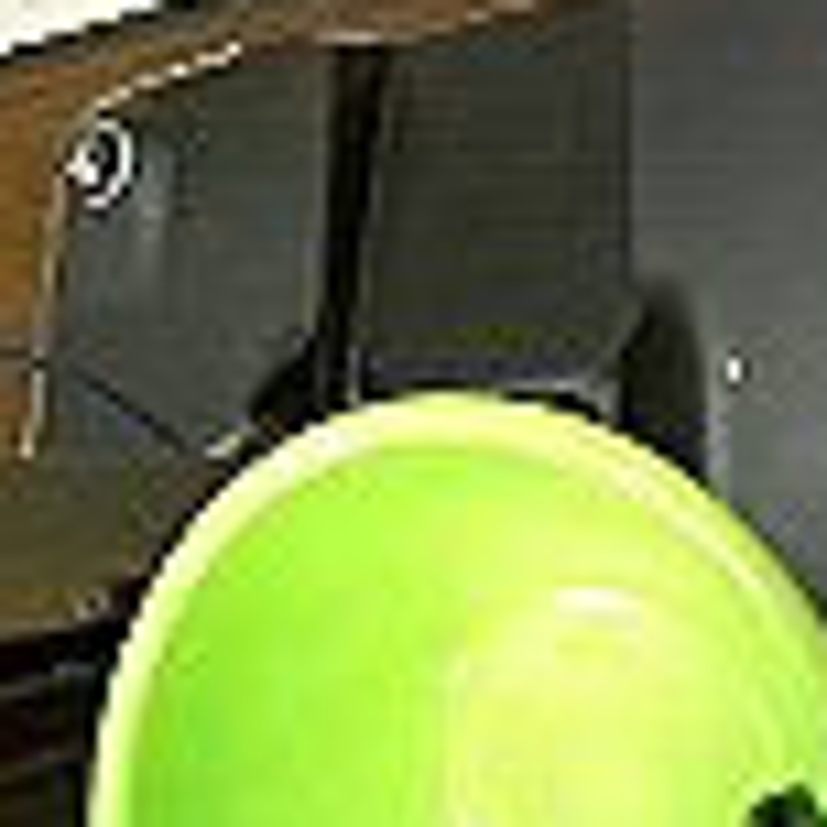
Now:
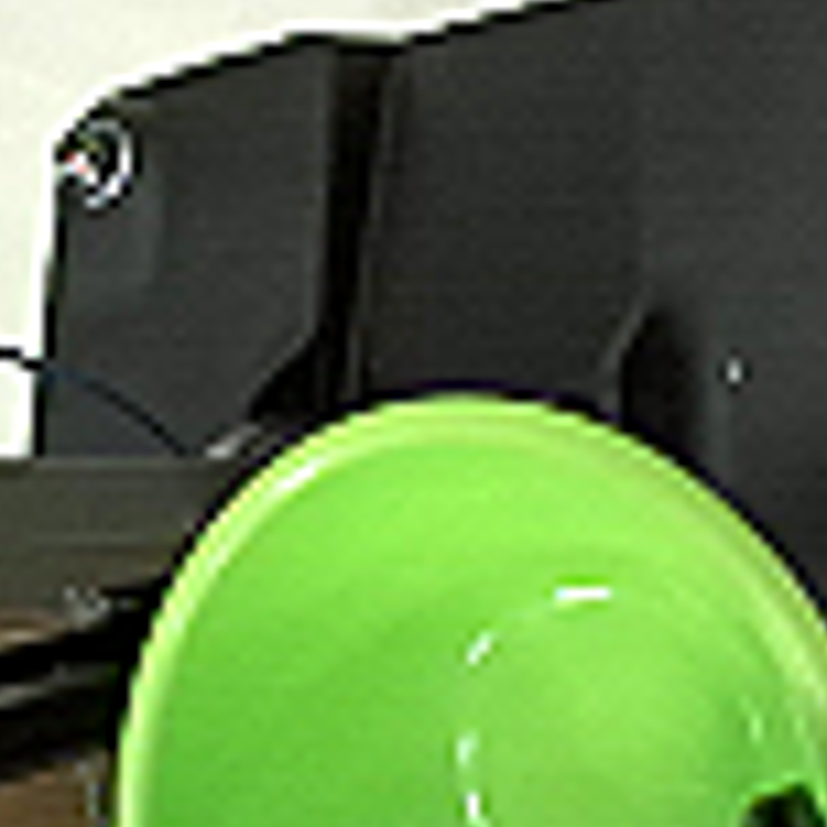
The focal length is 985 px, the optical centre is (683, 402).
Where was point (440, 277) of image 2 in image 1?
[440, 276]
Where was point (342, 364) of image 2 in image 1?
[343, 363]
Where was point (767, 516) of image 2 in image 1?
[765, 517]
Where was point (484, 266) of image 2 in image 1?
[483, 265]
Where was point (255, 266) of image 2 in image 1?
[257, 266]
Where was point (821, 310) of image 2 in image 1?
[817, 308]
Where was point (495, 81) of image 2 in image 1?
[494, 81]
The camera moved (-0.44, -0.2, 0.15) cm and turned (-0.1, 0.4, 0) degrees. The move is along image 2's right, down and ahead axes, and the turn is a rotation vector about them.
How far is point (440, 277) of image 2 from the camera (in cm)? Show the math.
Same point in image 1: (440, 276)
Lens distortion: small
Without the rotation = (440, 276) rotated by (0.1, -0.4, 0) degrees = (433, 274)
Disparity in x = 433 − 440 = -7 px, too small to triangulate
Estimated depth ≈ 55.0 cm
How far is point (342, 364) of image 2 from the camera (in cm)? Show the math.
Same point in image 1: (343, 363)
Lens distortion: small
Without the rotation = (343, 363) rotated by (0.1, -0.4, 0) degrees = (335, 361)
Disparity in x = 335 − 342 = -7 px, too small to triangulate
Estimated depth ≈ 54.8 cm
